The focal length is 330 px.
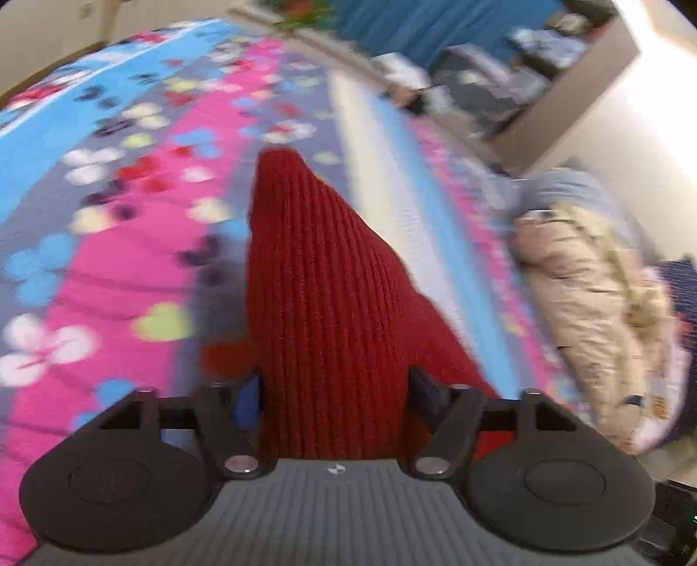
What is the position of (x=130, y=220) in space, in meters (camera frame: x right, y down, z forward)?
(-0.200, -0.068, 0.259)

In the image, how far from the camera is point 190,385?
0.214 m

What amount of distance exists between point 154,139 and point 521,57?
2.815 metres

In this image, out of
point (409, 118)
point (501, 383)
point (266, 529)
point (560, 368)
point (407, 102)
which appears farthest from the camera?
point (407, 102)

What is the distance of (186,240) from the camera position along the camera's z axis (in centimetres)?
28.8

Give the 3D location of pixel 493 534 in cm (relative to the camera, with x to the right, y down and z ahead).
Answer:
(2.6, 4.1, 3.8)

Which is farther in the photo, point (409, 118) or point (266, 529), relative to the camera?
point (409, 118)

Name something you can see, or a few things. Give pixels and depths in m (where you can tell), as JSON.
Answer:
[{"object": "red ribbed knit garment", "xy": [322, 296]}, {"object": "flowered bedspread", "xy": [131, 243], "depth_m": 0.247}]

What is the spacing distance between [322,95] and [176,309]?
81.8 centimetres

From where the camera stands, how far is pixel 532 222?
82.3cm

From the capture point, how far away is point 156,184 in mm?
302

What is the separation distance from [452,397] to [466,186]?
1188 millimetres

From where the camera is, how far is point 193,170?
349mm

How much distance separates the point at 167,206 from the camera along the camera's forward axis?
296 millimetres

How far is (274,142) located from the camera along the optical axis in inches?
19.32

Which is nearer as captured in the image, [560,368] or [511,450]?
[511,450]

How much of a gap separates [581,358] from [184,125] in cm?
100.4

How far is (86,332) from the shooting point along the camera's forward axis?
18.3 cm
